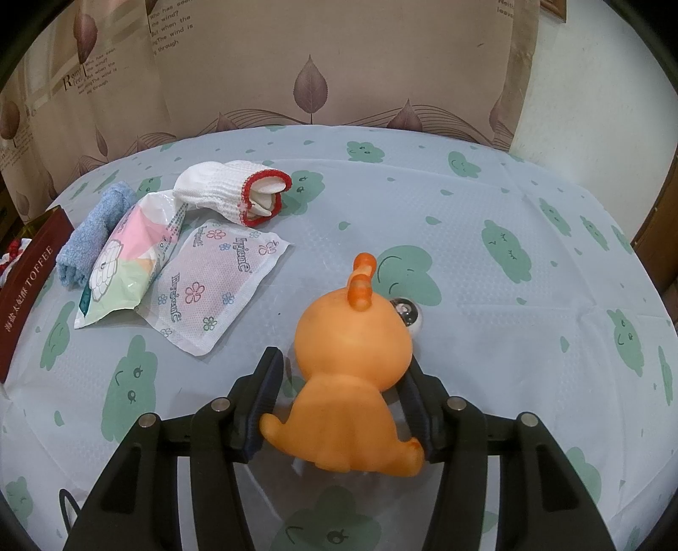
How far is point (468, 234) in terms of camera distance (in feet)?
0.61

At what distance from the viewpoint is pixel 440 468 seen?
88mm

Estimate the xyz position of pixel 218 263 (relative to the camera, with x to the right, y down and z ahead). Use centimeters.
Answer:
(-7.4, -1.5, 15.0)

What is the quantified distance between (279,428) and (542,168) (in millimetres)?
500

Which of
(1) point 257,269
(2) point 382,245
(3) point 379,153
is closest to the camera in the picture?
(1) point 257,269

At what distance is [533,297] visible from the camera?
0.480 feet

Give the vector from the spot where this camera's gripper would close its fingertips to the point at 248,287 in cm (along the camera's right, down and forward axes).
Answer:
(-5.3, -3.6, 1.6)

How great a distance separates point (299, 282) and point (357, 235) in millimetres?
56

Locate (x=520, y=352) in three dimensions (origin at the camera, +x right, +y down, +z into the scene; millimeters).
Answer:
(106, 38, 122)

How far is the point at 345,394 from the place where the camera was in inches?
2.95

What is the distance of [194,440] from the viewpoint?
0.06m

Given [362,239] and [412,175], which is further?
[412,175]

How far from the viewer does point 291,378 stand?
0.12m

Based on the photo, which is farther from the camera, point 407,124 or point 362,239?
point 407,124

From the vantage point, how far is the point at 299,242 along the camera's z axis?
0.18 meters

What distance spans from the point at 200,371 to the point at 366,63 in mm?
386

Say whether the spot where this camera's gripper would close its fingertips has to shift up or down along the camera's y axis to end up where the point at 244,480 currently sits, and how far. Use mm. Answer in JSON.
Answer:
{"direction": "down", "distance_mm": 47}

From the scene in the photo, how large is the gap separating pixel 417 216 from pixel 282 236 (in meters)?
0.11

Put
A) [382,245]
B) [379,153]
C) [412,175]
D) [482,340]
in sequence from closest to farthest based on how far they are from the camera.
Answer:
[482,340] → [382,245] → [412,175] → [379,153]

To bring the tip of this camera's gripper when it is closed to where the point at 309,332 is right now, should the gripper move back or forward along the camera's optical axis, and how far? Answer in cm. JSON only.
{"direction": "back", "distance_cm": 4.0}

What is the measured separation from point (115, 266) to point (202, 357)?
91 mm

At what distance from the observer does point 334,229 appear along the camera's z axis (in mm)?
185

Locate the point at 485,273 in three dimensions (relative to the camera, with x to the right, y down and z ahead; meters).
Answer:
(0.102, -0.010, 0.160)

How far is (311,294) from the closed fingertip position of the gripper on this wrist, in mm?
41

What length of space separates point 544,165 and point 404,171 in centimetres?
31.6

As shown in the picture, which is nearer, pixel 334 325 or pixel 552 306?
pixel 334 325

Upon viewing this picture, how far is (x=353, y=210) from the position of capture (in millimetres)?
200
